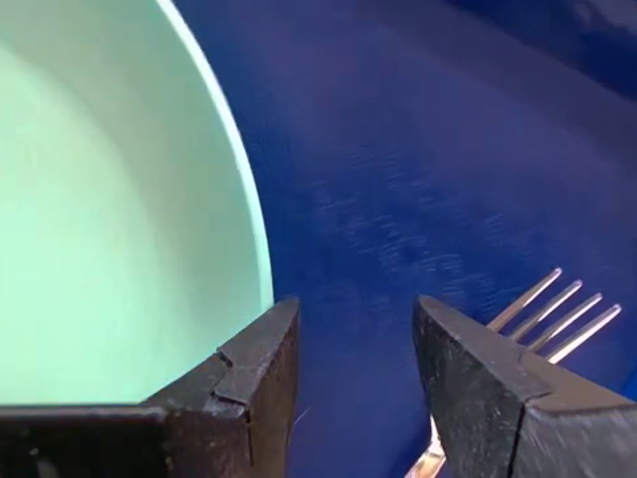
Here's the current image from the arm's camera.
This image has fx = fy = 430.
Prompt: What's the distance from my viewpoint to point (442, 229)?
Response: roughly 0.137m

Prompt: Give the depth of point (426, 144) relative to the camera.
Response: roughly 0.133m

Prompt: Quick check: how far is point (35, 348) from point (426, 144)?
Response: roughly 0.149m

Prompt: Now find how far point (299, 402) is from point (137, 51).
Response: roughly 0.125m

